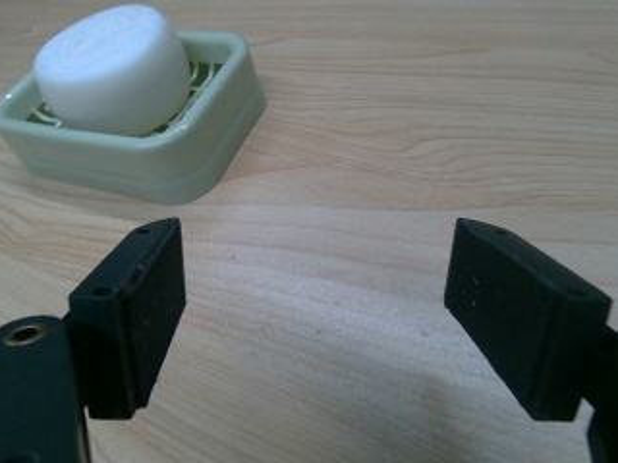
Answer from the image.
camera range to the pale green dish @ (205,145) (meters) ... 0.175
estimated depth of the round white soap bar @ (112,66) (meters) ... 0.166
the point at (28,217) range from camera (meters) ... 0.195
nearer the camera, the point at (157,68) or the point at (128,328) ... point at (128,328)
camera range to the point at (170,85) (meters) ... 0.182
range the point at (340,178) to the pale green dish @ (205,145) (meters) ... 0.059
